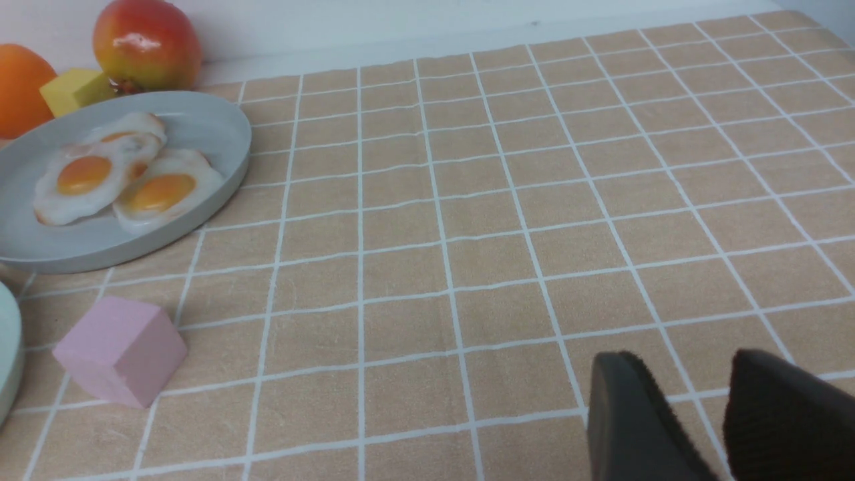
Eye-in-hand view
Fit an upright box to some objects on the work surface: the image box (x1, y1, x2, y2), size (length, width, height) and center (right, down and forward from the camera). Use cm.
- pink cube: [53, 297, 187, 408]; [3.6, 3.5, 3.4]; [-13.9, 5.4, 28.4] cm

